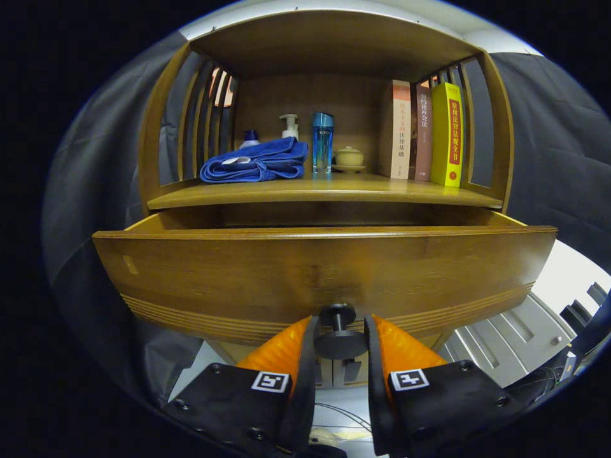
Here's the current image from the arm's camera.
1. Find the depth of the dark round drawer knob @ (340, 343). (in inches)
4.2 inches
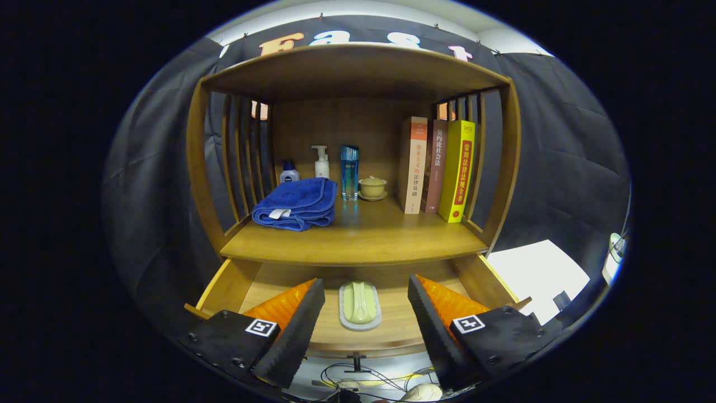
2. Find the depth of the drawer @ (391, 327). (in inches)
10.4 inches
